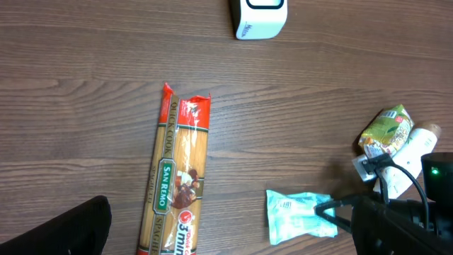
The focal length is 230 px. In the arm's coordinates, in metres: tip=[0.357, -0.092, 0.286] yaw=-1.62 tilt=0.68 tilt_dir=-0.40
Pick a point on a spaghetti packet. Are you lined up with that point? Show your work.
Spaghetti packet: at (170, 222)
Where the gripper would land, going straight down: (179, 180)
Gap right in the picture ≈ -0.008 m
Gap up in the picture ≈ -0.057 m
Picture right, in the arm's axes = (cos(yaw), sin(yaw)) = (cos(-1.62), sin(-1.62)) = (-0.049, -0.999)
Picture up, in the arm's axes = (-sin(yaw), cos(yaw)) = (0.999, -0.049)
Move = gap right · picture right + gap up · picture up = -0.008 · (-0.049, -0.999) + (-0.057) · (0.999, -0.049) = (-0.057, 0.011) m
Goal = tip + move = (0.357, -0.092) + (-0.057, 0.011) = (0.300, -0.081) m
Distance to move = √((-0.057)² + 0.011²) = 0.058 m
Lined up (within 0.02 m)? 0.058 ≥ 0.02, so no
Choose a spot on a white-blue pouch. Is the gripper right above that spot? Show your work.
White-blue pouch: at (294, 222)
Where the gripper would land, going straight down: (179, 180)
Gap right in the picture ≈ 0.202 m
Gap up in the picture ≈ -0.071 m
Picture right, in the arm's axes = (cos(yaw), sin(yaw)) = (cos(-1.62), sin(-1.62)) = (-0.049, -0.999)
Picture up, in the arm's axes = (-sin(yaw), cos(yaw)) = (0.999, -0.049)
Move = gap right · picture right + gap up · picture up = 0.202 · (-0.049, -0.999) + (-0.071) · (0.999, -0.049) = (-0.081, -0.198) m
Goal = tip + move = (0.357, -0.092) + (-0.081, -0.198) = (0.276, -0.290) m
Distance to move = √((-0.081)² + (-0.198)²) = 0.214 m
Lined up (within 0.02 m)? 0.214 ≥ 0.02, so no
